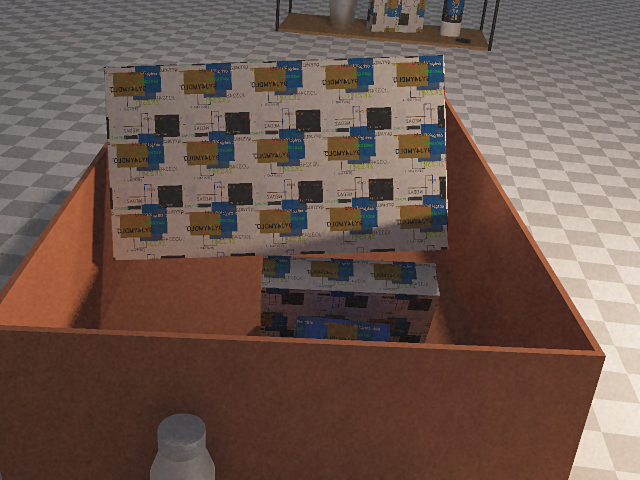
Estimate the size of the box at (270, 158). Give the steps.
Physical size ≈ 31.8 cm
Edge pixels: (108, 164), (445, 152)
Size in the image = √((445 - 108)² + (164 - 152)²) = 337 px
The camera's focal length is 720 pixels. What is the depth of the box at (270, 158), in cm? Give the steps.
Distance from the camera = focal length × physical size / size in the image = 720 × 31.8 / 337 = 67.9 cm
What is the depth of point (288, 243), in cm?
68.7
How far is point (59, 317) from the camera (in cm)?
60.3
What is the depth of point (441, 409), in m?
0.485
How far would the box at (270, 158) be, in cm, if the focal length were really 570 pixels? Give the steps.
Distance from the camera = focal length × physical size / size in the image = 570 × 31.8 / 337 = 53.8 cm
